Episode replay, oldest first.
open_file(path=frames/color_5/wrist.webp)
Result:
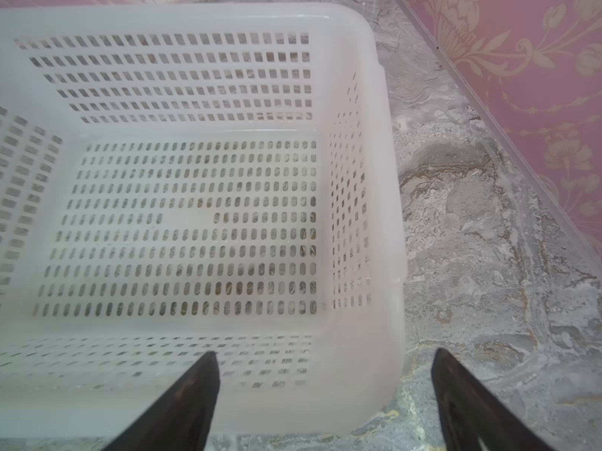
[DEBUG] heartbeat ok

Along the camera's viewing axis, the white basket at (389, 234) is 5.4 in out.
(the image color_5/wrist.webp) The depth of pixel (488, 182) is 9.8 in.
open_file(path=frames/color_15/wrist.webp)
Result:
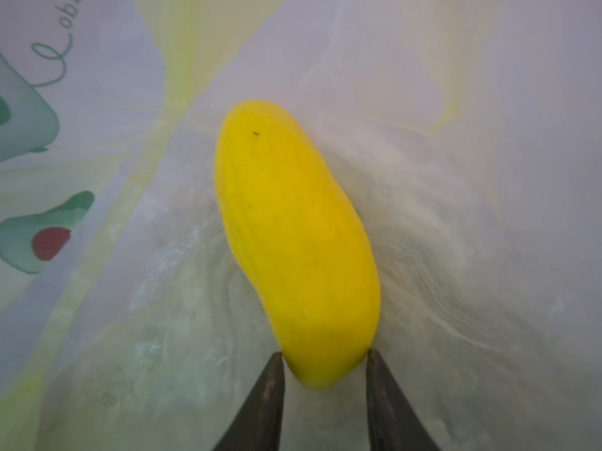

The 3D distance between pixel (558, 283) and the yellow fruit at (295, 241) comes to 4.4 in.
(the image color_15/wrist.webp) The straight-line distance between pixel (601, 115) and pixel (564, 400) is 5.0 in.
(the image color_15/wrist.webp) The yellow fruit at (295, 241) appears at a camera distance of 3.6 in.
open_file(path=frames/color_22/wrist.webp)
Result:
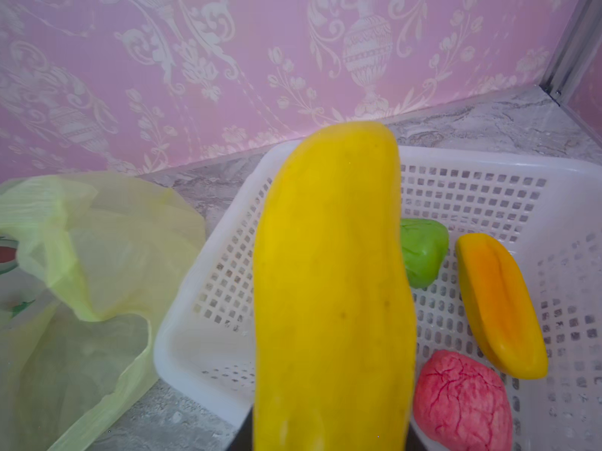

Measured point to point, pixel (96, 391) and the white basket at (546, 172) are 21.3 in apart.
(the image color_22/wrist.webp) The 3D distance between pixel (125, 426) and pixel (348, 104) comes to 21.0 in.
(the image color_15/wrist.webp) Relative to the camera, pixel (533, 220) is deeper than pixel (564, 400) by 0.9 in.
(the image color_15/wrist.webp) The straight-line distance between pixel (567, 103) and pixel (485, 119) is 1.6 in.
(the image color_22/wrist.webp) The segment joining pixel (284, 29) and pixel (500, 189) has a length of 14.1 in.
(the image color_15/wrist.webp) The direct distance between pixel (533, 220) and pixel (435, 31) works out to 5.3 in.
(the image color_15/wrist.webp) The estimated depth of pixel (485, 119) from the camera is 5.2 in.
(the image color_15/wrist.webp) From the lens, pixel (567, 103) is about 4.7 in away.
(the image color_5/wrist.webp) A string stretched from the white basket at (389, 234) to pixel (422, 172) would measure 6.1 in.
